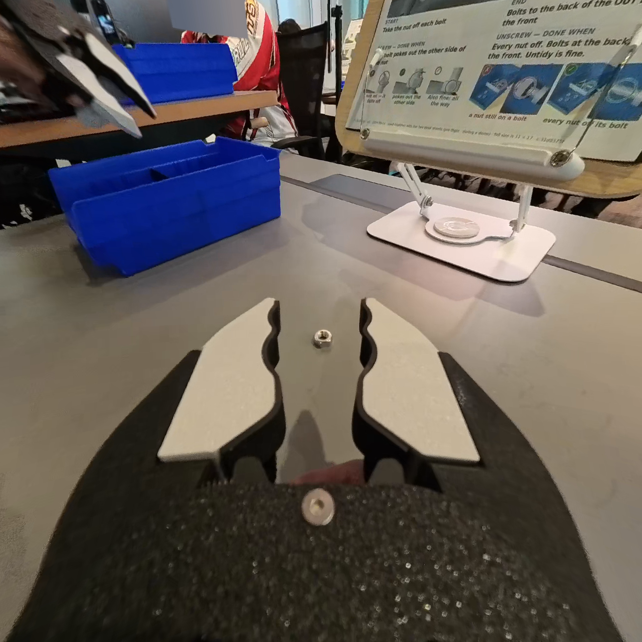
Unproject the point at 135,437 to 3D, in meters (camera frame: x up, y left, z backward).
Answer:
(-0.028, 0.045, -0.065)

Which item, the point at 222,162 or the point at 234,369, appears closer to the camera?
the point at 234,369

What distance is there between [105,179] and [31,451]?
1.430ft

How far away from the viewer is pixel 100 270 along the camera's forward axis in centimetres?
38.4

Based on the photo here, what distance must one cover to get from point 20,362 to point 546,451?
1.488 ft

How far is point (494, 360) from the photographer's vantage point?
0.235 metres

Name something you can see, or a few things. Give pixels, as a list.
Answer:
- bench [451,347]

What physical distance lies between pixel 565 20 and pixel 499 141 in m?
0.085

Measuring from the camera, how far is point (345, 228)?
0.437 metres

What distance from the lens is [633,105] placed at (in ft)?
0.633

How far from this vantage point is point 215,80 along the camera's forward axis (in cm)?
74.2

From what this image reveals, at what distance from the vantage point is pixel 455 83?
0.859 feet

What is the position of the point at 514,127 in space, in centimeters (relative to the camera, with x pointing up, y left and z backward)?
(17.0, -16.9, -23.6)

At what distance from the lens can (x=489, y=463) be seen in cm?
6.0

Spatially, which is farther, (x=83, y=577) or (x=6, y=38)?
(x=6, y=38)

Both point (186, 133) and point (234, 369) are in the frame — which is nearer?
point (234, 369)

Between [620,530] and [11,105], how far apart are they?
924mm

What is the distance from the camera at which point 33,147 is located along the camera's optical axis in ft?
1.731
